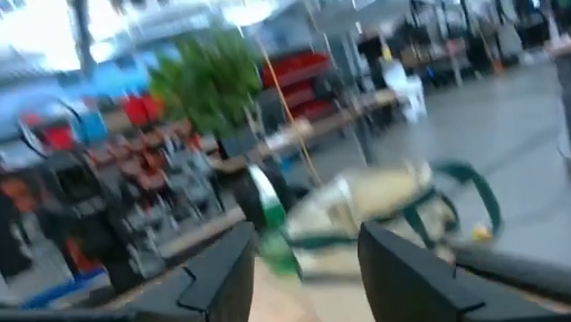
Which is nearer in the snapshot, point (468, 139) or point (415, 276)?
point (415, 276)

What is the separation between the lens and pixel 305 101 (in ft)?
12.709

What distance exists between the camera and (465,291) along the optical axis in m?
0.064

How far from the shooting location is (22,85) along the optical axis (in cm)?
366.8

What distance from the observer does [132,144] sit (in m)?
2.250

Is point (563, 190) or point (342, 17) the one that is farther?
point (342, 17)

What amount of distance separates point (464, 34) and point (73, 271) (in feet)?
16.580

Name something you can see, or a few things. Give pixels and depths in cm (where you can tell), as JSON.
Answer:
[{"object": "gardening bag", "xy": [386, 212]}, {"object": "spray bottle", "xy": [270, 230], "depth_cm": 58.4}]

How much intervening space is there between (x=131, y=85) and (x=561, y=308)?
14.149 ft

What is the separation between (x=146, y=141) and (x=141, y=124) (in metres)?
0.110

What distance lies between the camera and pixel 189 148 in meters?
2.372

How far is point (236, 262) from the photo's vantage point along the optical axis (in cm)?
7.6

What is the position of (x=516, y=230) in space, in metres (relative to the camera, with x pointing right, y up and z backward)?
(1.261, -0.382, -2.001)

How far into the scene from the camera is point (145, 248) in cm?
78.8

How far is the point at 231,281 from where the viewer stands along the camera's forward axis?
72 mm

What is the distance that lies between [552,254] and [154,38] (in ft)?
12.685

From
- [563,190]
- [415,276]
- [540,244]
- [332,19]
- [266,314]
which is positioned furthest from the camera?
[332,19]

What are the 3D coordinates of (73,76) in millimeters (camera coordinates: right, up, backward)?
(-2289, 909, -3809)
